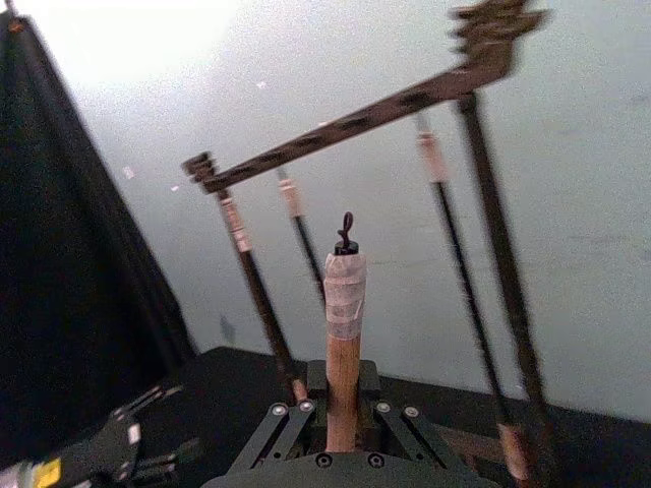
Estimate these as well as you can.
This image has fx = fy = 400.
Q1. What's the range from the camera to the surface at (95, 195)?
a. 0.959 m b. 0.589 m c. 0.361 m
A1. a

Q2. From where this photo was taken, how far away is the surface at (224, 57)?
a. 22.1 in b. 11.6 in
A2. a

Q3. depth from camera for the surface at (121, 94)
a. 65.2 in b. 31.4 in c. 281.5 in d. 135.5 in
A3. b

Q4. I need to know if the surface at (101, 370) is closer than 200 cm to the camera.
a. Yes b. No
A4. a

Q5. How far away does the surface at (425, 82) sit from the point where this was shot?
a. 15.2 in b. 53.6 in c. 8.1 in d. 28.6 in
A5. c

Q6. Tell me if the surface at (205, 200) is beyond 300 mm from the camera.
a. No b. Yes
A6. b

